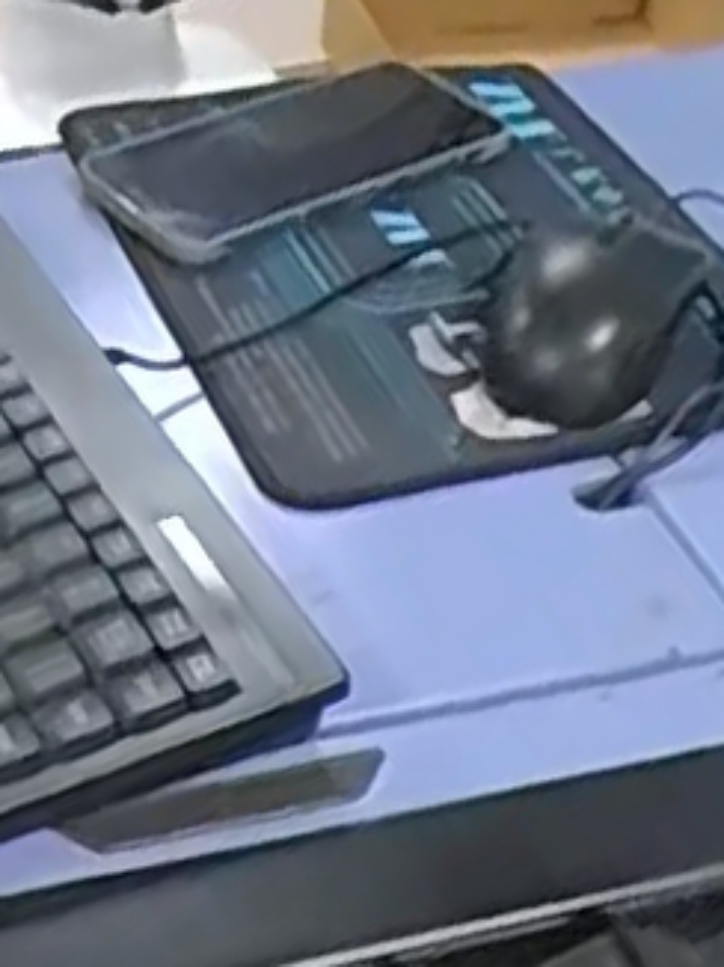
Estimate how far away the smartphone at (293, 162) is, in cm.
69.1
